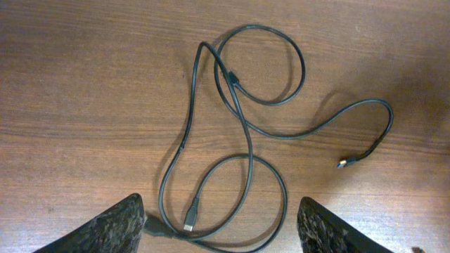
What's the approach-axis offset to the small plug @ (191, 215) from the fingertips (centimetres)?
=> About 16.4 centimetres.
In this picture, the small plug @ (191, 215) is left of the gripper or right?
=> Left.
